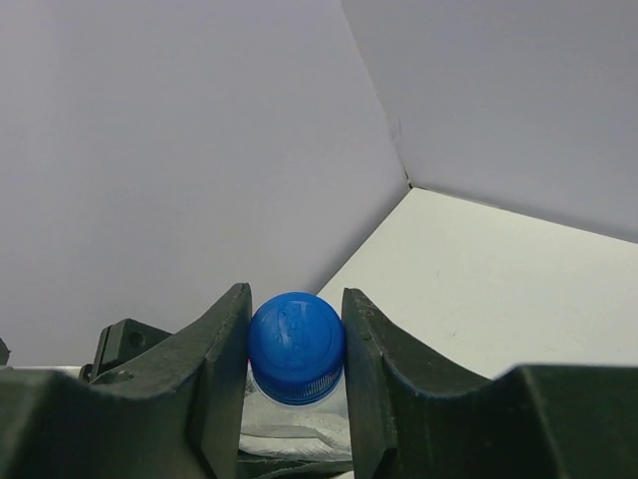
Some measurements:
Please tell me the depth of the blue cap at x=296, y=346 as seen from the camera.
Roughly 12cm.
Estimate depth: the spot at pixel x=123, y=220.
Roughly 62cm.
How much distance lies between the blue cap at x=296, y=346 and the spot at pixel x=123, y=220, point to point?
Roughly 57cm.
